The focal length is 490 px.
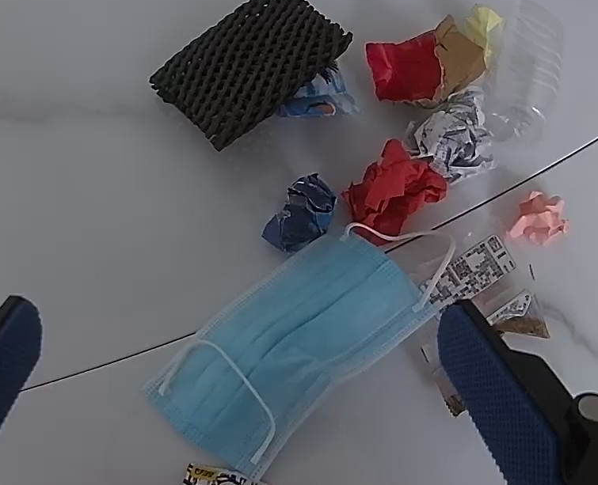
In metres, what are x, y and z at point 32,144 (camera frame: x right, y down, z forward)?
(-0.212, -0.074, 0.342)

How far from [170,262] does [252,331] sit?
3.14 inches

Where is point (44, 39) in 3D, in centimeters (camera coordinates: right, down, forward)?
(-23.3, -18.4, 37.7)

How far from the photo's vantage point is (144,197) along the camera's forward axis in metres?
0.336

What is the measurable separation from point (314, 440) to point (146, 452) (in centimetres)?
10.5

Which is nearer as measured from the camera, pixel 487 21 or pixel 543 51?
pixel 543 51

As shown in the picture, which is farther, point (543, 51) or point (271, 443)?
point (543, 51)

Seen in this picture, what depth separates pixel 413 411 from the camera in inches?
11.92

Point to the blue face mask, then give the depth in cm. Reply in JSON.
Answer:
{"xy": [285, 354], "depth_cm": 27.7}

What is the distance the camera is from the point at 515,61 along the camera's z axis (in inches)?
13.10

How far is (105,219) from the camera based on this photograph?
1.076 ft

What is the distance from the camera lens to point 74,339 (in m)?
0.299

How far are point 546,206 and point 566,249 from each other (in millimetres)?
47

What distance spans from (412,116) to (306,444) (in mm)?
255

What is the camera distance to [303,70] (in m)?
0.321

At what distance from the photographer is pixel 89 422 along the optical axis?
283 millimetres

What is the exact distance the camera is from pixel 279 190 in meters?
0.345

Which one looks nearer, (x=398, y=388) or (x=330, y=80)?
(x=398, y=388)
